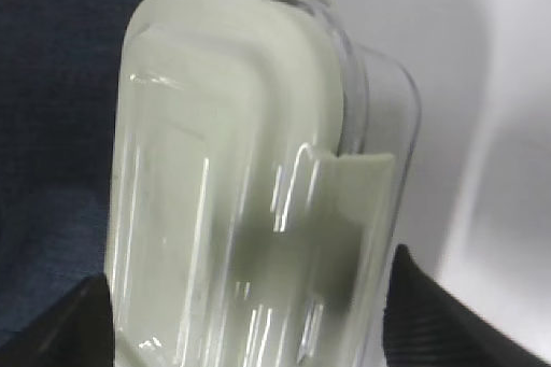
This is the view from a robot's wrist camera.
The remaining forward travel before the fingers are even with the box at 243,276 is 0.008m.
